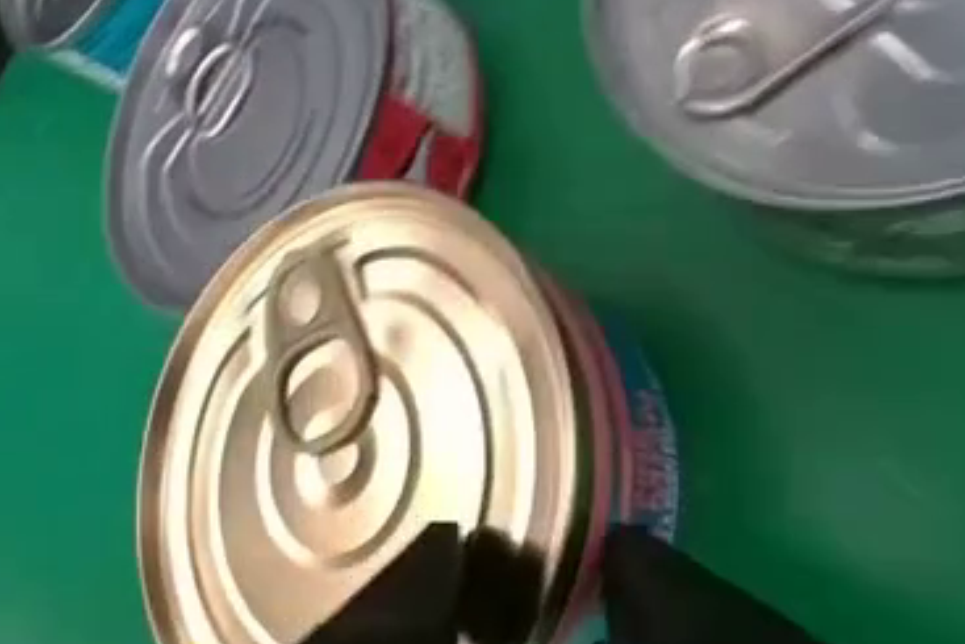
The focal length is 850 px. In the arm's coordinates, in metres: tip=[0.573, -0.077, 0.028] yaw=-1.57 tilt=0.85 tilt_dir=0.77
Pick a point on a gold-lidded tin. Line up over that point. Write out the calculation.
Gold-lidded tin: at (366, 453)
Where the gripper would land: (543, 555)
Gap right in the image ≈ -0.019 m
Gap up in the image ≈ 0.014 m
Image right, in the arm's axes = (cos(yaw), sin(yaw)) = (cos(-1.57), sin(-1.57)) = (0.001, -1.000)
Image up, in the arm's axes = (-sin(yaw), cos(yaw)) = (1.000, 0.001)
Move = gap right × image right + gap up × image up = -0.019 × (0.001, -1.000) + 0.014 × (1.000, 0.001) = (0.014, 0.019) m
Goal = tip + move = (0.573, -0.077) + (0.014, 0.019) = (0.587, -0.058) m
Distance to move = √(0.014² + 0.019²) = 0.024 m
Already lined up (within 0.02 m)? 0.024 ≥ 0.02, so no
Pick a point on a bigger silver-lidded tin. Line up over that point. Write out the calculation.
Bigger silver-lidded tin: at (934, 46)
Where the gripper would land: (543, 555)
Gap right in the image ≈ 0.051 m
Gap up in the image ≈ 0.053 m
Image right, in the arm's axes = (cos(yaw), sin(yaw)) = (cos(-1.57), sin(-1.57)) = (0.001, -1.000)
Image up, in the arm's axes = (-sin(yaw), cos(yaw)) = (1.000, 0.001)
Move = gap right × image right + gap up × image up = 0.051 × (0.001, -1.000) + 0.053 × (1.000, 0.001) = (0.053, -0.051) m
Goal = tip + move = (0.573, -0.077) + (0.053, -0.051) = (0.626, -0.128) m
Distance to move = √(0.053² + (-0.051)²) = 0.074 m
Already lined up (within 0.02 m)? 0.074 ≥ 0.02, so no
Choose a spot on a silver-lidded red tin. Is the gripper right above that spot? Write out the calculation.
Silver-lidded red tin: at (274, 85)
Where the gripper would land: (543, 555)
Gap right in the image ≈ -0.056 m
Gap up in the image ≈ 0.089 m
Image right, in the arm's axes = (cos(yaw), sin(yaw)) = (cos(-1.57), sin(-1.57)) = (0.001, -1.000)
Image up, in the arm's axes = (-sin(yaw), cos(yaw)) = (1.000, 0.001)
Move = gap right × image right + gap up × image up = -0.056 × (0.001, -1.000) + 0.089 × (1.000, 0.001) = (0.089, 0.056) m
Goal = tip + move = (0.573, -0.077) + (0.089, 0.056) = (0.662, -0.021) m
Distance to move = √(0.089² + 0.056²) = 0.105 m
Lined up (within 0.02 m)? 0.105 ≥ 0.02, so no
